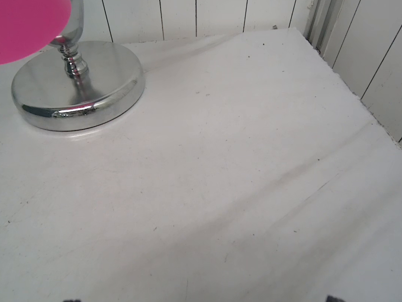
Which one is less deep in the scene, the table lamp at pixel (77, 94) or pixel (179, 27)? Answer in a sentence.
Between the table lamp at pixel (77, 94) and pixel (179, 27), the one more in the foreground is the table lamp at pixel (77, 94).
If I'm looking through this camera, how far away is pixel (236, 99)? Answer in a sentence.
Along the camera's viewing axis, pixel (236, 99) is 31.2 cm out.
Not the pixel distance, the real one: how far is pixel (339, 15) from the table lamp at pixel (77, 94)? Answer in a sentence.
The distance separating pixel (339, 15) and the table lamp at pixel (77, 94) is roughly 35.0 cm.
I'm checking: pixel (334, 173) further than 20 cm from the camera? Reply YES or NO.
YES
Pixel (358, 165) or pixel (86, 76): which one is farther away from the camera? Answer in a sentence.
Comparing pixel (86, 76) and pixel (358, 165), the more distant object is pixel (86, 76).
